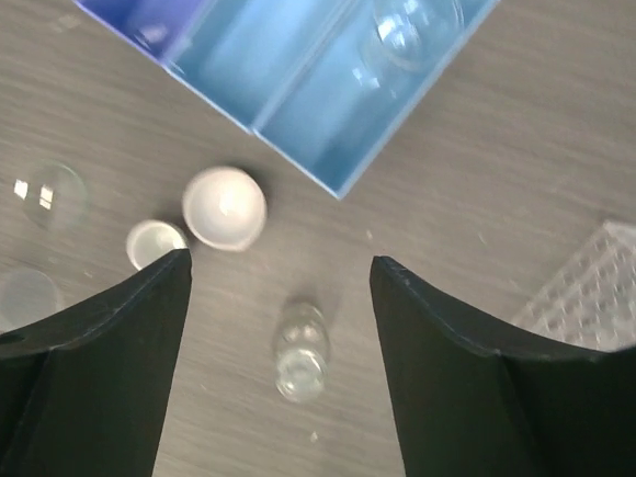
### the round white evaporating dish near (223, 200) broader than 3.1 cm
Yep.

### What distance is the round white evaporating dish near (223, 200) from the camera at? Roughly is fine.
Somewhere near 35 cm.

